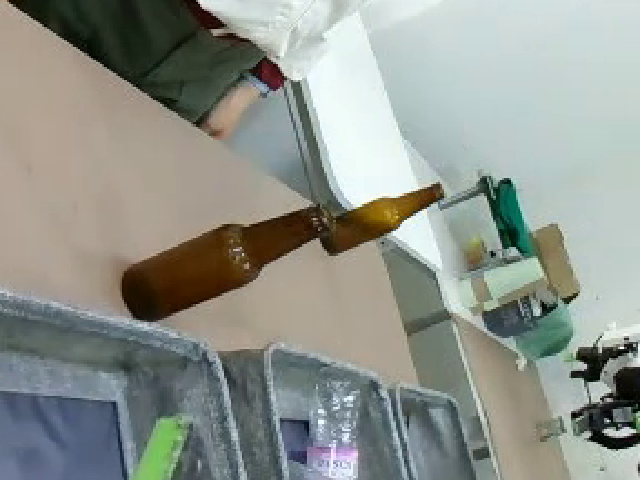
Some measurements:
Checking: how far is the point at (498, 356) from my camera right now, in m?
2.486
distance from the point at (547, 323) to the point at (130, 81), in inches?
92.5
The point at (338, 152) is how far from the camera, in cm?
145.3
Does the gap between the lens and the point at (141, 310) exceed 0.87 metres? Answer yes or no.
no
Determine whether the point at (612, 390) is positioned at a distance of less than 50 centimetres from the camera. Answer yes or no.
no
